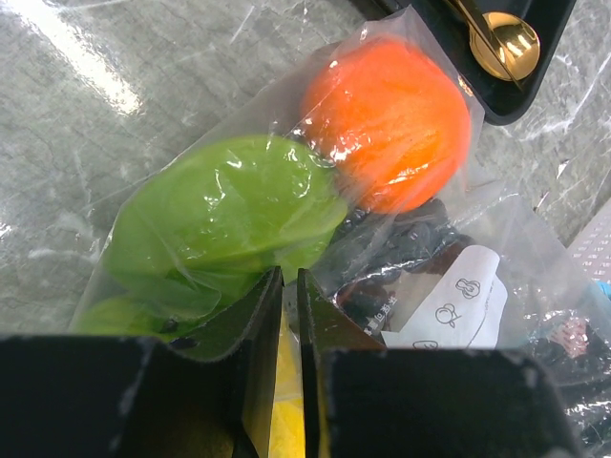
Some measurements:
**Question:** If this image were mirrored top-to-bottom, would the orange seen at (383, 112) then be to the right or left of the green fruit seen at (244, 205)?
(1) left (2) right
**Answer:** (2)

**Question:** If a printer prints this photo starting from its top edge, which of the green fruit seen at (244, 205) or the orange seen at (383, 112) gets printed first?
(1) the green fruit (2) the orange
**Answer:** (2)

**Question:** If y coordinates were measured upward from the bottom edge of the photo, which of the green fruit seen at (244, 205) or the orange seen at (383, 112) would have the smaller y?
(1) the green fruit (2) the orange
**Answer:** (1)

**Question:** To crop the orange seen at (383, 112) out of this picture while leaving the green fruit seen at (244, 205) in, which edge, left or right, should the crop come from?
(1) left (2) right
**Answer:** (2)

